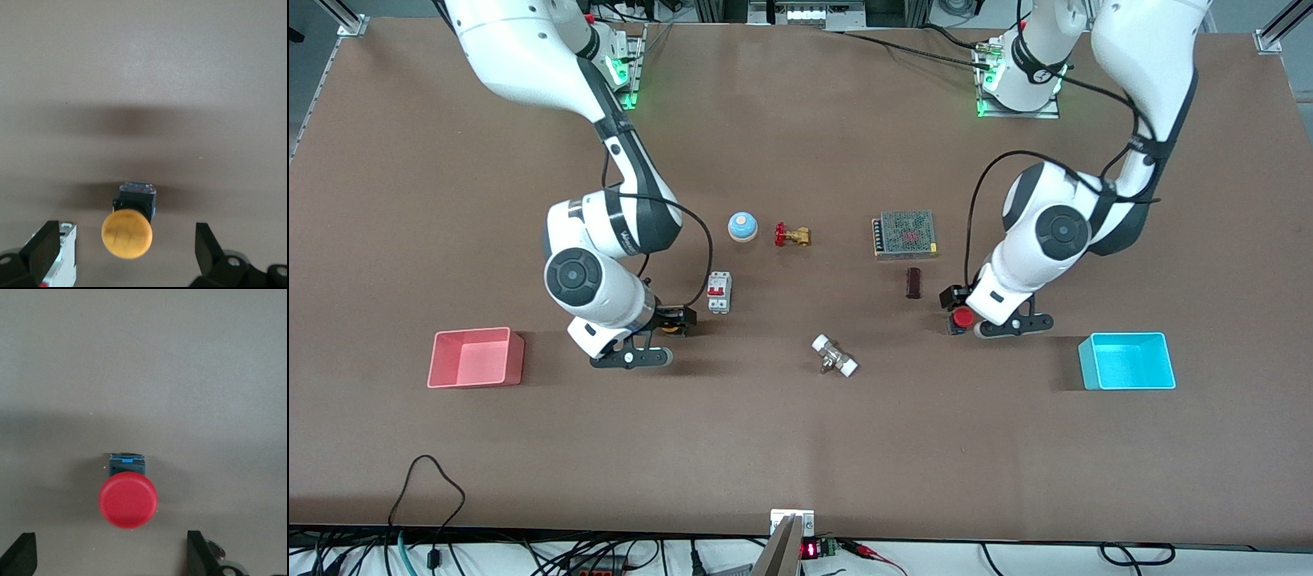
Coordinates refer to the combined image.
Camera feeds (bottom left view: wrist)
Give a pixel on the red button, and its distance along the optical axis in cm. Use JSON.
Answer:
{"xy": [127, 500], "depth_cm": 16.2}

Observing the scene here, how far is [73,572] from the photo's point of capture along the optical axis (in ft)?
0.795

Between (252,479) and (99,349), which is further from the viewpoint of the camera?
(252,479)

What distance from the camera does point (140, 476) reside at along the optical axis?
0.542ft

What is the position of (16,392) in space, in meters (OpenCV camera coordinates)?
(-0.111, -0.035, 0.219)

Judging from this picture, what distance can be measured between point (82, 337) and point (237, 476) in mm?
189

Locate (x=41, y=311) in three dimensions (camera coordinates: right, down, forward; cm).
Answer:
(-8.6, -10.2, 21.3)

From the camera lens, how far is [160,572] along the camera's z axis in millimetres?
250

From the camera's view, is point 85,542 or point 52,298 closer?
point 52,298

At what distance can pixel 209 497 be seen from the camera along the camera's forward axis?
0.805 feet

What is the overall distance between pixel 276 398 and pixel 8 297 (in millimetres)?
249

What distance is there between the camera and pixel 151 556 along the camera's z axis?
0.812ft

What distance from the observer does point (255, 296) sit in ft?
0.746

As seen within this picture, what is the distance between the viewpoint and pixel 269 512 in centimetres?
25.2

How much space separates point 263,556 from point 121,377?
0.734ft

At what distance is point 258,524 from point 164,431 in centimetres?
13.2

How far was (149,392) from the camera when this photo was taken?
0.229 m
